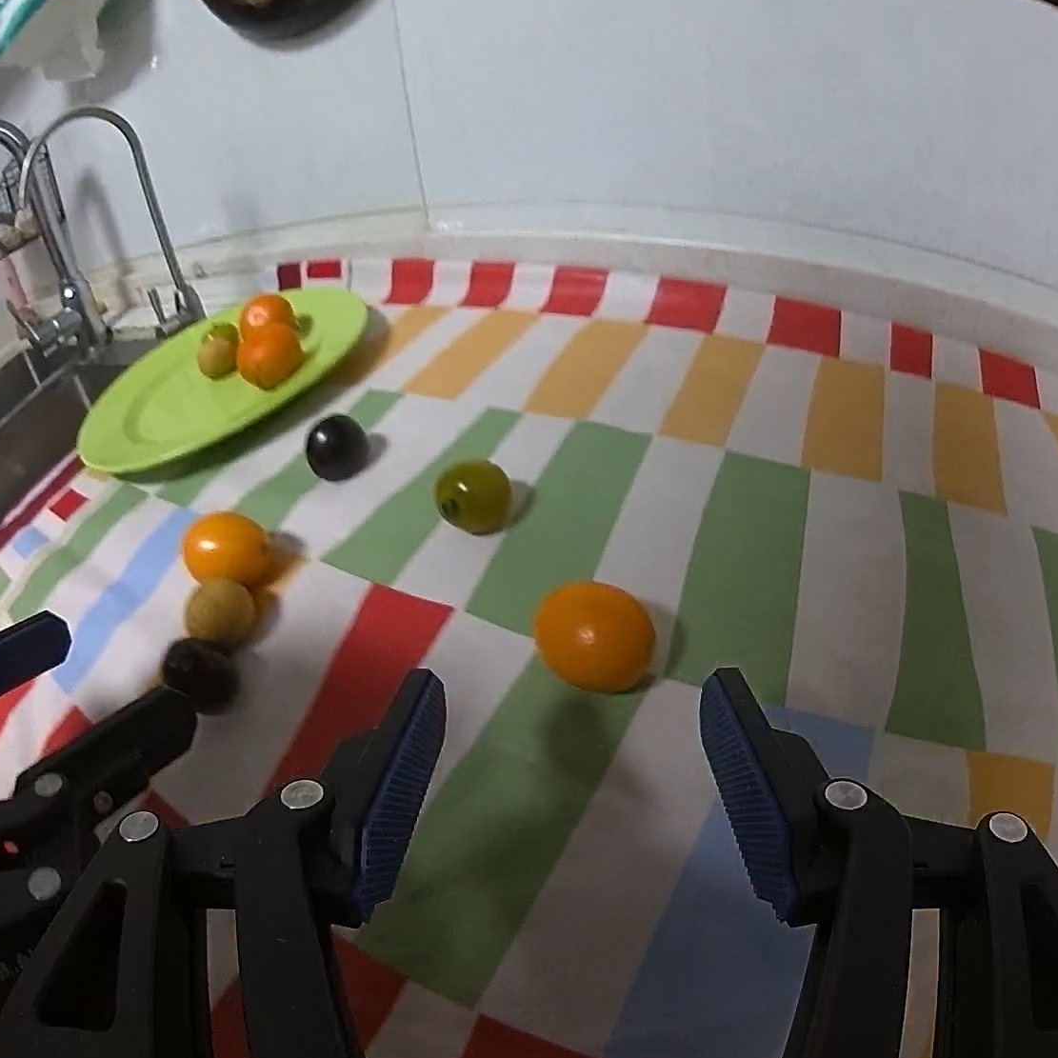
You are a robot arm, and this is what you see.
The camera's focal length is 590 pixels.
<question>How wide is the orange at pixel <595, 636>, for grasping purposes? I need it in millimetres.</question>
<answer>36 mm</answer>
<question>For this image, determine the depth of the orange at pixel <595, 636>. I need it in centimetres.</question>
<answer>15.6 cm</answer>
